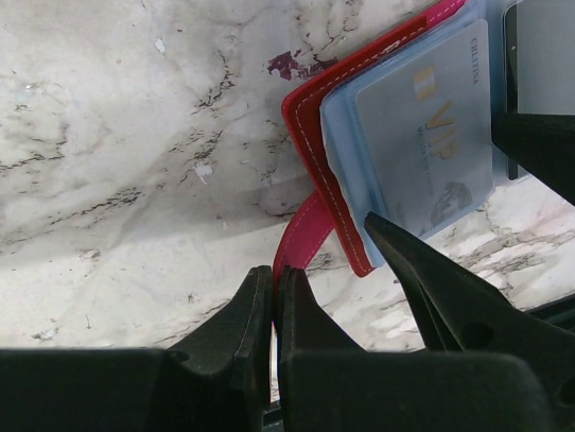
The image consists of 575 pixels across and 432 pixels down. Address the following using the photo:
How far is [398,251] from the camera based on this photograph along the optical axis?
5.65 inches

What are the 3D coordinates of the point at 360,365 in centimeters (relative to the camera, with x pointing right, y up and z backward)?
(0.6, -1.2, -3.2)

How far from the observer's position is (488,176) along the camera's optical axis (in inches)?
7.47

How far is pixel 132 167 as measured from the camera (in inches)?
5.59

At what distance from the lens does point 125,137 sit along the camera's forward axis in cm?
13.5

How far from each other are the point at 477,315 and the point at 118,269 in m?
0.130

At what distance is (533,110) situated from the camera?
0.564 feet

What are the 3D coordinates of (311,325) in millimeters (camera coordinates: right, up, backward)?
(5, -24, -91)

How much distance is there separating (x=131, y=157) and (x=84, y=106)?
0.021m

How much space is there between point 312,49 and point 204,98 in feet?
0.129

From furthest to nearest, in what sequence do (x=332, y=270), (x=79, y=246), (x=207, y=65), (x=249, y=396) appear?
1. (x=332, y=270)
2. (x=79, y=246)
3. (x=207, y=65)
4. (x=249, y=396)

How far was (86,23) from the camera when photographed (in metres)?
0.114

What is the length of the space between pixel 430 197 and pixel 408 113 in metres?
0.046

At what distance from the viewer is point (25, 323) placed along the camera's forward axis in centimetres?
16.4

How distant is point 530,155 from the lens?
0.166 metres

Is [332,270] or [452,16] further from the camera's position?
[332,270]

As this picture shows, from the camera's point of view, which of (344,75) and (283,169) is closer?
(344,75)

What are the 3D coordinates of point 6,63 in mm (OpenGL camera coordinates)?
(-75, 41, -113)

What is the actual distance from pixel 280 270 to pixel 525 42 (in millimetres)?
123

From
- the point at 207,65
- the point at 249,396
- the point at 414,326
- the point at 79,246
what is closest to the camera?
the point at 249,396

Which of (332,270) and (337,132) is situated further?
(332,270)

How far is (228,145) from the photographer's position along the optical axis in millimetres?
149
